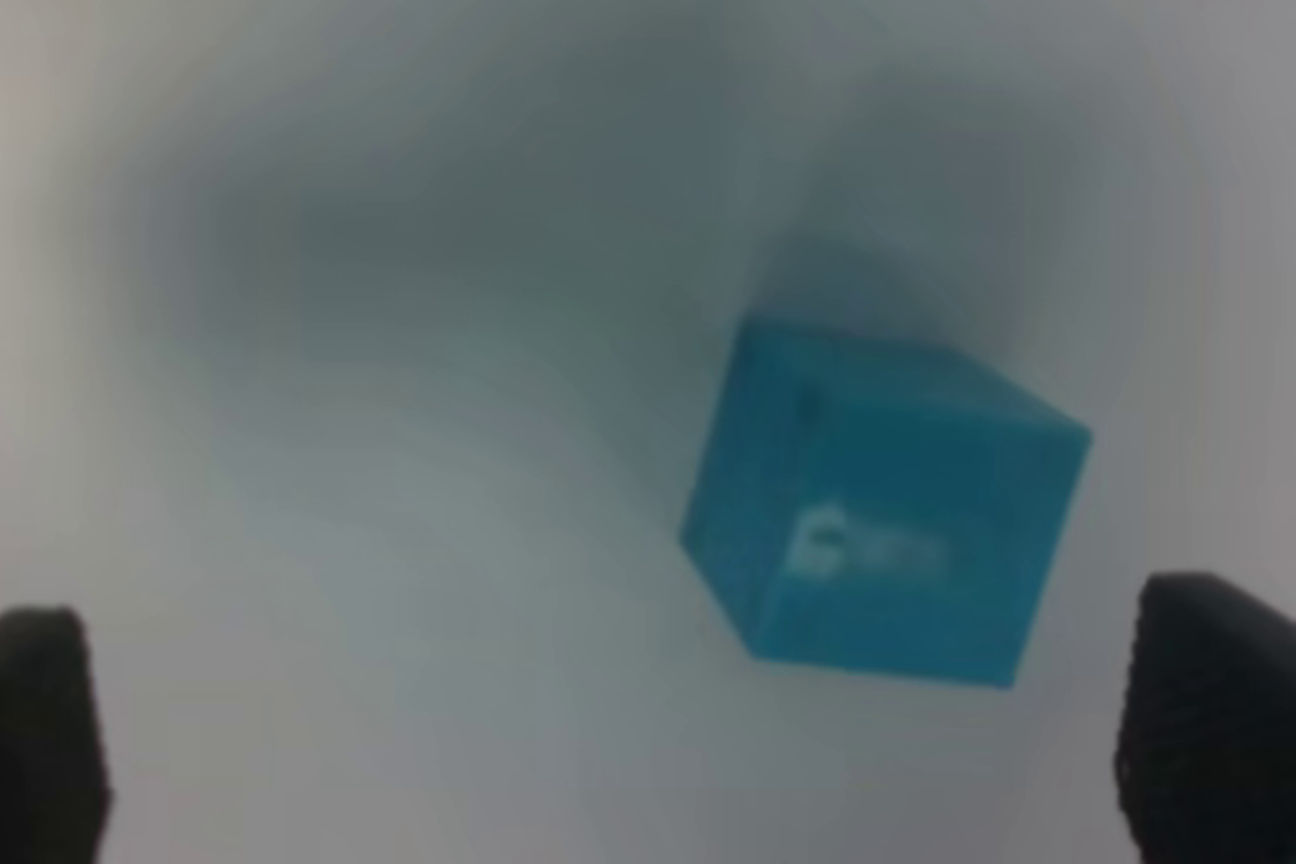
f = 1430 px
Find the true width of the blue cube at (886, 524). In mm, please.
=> Something like 53 mm.
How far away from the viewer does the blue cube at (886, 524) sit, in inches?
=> I'd estimate 7.6 in.
